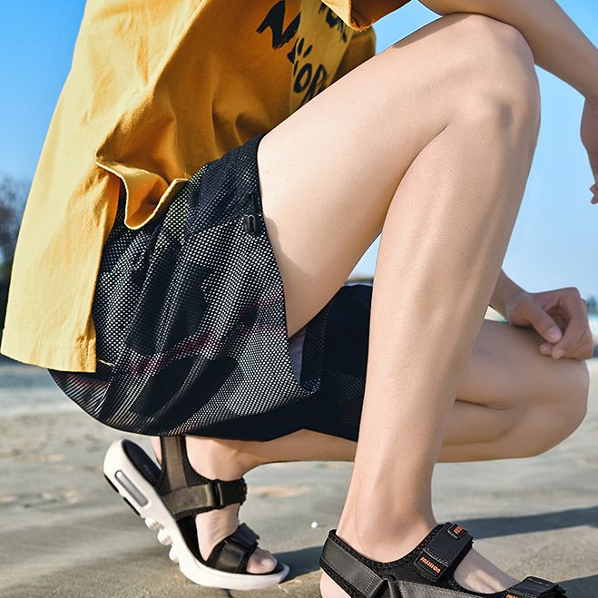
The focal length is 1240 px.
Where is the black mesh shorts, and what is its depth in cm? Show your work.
Position in the image: (216, 324)
Opposite edges: (107, 240), (357, 433)
Size in pixels = sqrt((357 - 107)^2 + (433 - 240)^2) = 316 px
Physical size: about 29.7 cm
Depth = focal length * physical size / size in pixels = 1240 * 29.7 / 316 = 116.5 cm
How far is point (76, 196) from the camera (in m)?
1.190
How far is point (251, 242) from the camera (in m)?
1.132
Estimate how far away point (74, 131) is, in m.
1.233
